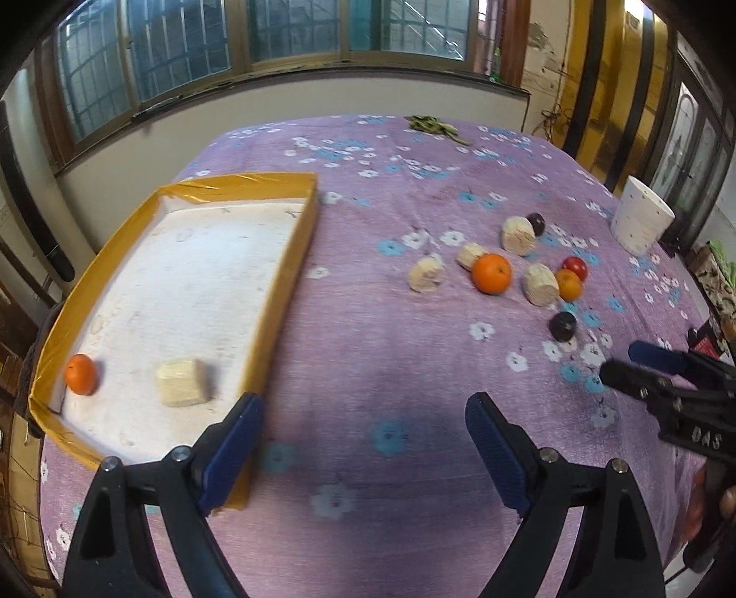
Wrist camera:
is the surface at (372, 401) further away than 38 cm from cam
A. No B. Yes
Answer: A
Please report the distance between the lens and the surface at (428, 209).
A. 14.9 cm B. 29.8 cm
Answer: B
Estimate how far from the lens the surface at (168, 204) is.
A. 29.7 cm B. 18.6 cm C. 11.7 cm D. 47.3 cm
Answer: A
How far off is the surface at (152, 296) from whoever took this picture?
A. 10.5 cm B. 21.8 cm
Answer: B
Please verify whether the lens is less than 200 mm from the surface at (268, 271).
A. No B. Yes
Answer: A
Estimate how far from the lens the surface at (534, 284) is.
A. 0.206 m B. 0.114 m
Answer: A
